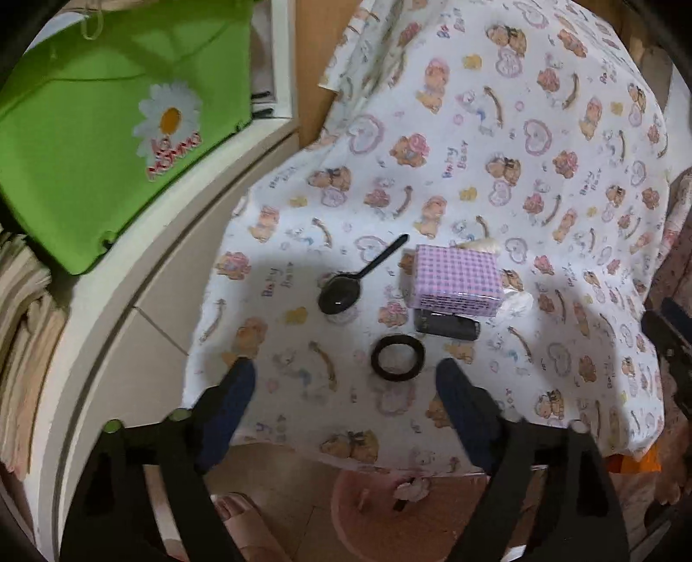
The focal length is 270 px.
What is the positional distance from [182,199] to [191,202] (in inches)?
0.60

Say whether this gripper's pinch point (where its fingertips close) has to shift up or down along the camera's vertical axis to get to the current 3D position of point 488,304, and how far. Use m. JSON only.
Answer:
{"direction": "up", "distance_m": 0.023}

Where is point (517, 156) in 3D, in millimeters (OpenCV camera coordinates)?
(163, -124, 188)

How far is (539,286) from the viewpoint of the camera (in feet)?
0.75

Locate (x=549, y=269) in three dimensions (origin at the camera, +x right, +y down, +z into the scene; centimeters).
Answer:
(24.1, -2.2, 24.5)

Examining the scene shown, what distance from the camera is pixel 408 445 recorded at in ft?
0.48

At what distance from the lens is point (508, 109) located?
159 mm

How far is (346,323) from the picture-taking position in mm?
201

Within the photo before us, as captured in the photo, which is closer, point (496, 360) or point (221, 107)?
point (496, 360)

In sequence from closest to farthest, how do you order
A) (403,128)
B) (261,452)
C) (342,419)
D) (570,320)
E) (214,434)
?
1. (214,434)
2. (342,419)
3. (403,128)
4. (570,320)
5. (261,452)

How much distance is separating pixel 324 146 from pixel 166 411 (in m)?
0.41

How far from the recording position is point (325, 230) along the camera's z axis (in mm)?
259

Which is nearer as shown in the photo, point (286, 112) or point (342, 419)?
point (342, 419)

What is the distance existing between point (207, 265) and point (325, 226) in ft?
0.62

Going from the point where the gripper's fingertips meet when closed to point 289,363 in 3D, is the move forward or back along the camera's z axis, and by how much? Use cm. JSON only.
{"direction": "forward", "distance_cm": 5.0}

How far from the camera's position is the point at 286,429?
0.502 ft

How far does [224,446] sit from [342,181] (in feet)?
0.68

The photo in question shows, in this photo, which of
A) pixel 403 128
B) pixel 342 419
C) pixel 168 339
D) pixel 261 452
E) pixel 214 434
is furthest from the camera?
pixel 261 452

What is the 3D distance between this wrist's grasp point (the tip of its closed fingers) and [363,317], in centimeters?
7.6

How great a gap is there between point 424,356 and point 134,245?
301 millimetres

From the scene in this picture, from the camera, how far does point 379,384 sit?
173 mm

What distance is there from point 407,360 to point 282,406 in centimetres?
9.4

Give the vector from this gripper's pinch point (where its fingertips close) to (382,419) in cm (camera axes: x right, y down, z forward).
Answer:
(2.5, 5.1, 2.8)

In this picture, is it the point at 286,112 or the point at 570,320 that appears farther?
the point at 286,112

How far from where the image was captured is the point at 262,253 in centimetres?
23.9

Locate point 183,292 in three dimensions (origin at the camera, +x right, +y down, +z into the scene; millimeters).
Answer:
(-206, 5, 297)

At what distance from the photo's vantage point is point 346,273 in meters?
0.23
